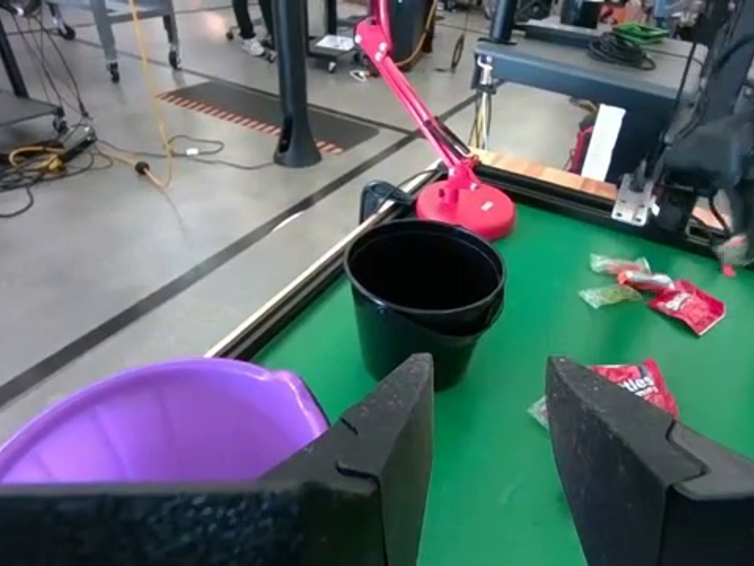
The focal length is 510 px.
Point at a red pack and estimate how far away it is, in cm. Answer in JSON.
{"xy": [684, 301], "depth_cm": 63.8}
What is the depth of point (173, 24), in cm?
373.5
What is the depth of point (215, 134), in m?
2.950
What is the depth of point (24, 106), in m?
2.626
